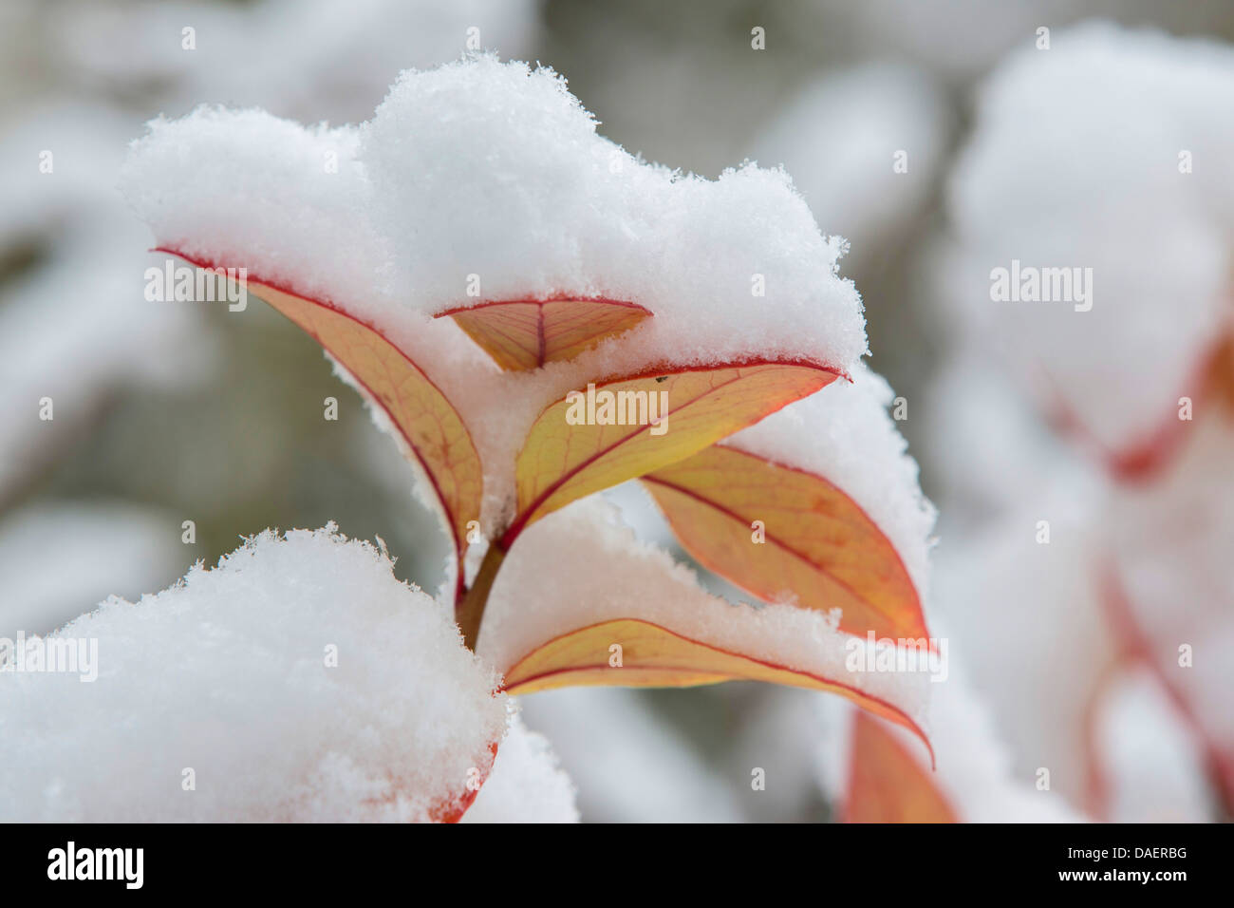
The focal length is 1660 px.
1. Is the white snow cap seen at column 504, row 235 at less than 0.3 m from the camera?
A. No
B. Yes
B. Yes
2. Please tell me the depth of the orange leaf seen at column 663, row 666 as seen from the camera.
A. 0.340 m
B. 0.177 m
B. 0.177 m
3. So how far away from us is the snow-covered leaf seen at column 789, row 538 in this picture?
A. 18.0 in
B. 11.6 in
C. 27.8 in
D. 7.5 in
D. 7.5 in
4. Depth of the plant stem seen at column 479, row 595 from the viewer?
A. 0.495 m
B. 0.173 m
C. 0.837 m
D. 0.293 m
B. 0.173 m
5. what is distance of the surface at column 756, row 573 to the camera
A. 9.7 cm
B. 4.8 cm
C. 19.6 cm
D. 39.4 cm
C. 19.6 cm
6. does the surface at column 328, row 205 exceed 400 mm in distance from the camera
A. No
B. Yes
A. No
